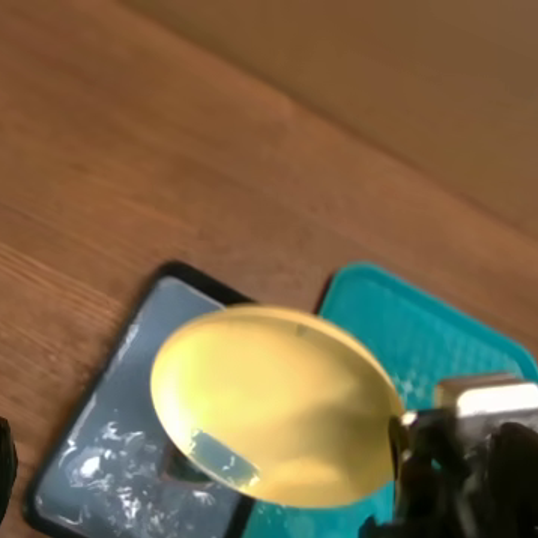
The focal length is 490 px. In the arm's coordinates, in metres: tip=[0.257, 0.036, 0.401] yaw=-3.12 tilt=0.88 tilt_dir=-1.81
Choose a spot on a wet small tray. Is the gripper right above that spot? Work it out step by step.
Wet small tray: pixel (108, 453)
Spot straight below the gripper: (121, 464)
Offset right in the image ≈ -0.013 m
Offset up in the image ≈ 0.009 m
Image right, in the arm's axes = (cos(yaw), sin(yaw)) = (cos(-3.12), sin(-3.12)) = (-1.000, -0.022)
Image up, in the arm's axes = (-sin(yaw), cos(yaw)) = (0.022, -1.000)
Move = offset right × image right + offset up × image up = -0.013 × (-1.000, -0.022) + 0.009 × (0.022, -1.000) = (0.013, -0.009) m
Target = tip + move = (0.257, 0.036) + (0.013, -0.009) = (0.270, 0.027) m
Distance to move = √(0.013² + (-0.009)²) = 0.016 m
Lined up (within 0.02 m)? 0.016 < 0.02, so yes
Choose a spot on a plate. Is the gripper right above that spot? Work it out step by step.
Plate: pixel (274, 397)
Spot straight below the gripper: (121, 464)
Offset right in the image ≈ 0.096 m
Offset up in the image ≈ 0.046 m
Image right, in the arm's axes = (cos(yaw), sin(yaw)) = (cos(-3.12), sin(-3.12)) = (-1.000, -0.022)
Image up, in the arm's axes = (-sin(yaw), cos(yaw)) = (0.022, -1.000)
Move = offset right × image right + offset up × image up = 0.096 × (-1.000, -0.022) + 0.046 × (0.022, -1.000) = (-0.095, -0.048) m
Target = tip + move = (0.257, 0.036) + (-0.095, -0.048) = (0.162, -0.012) m
Distance to move = √((-0.095)² + (-0.048)²) = 0.106 m
Lined up (within 0.02 m)? 0.106 ≥ 0.02, so no
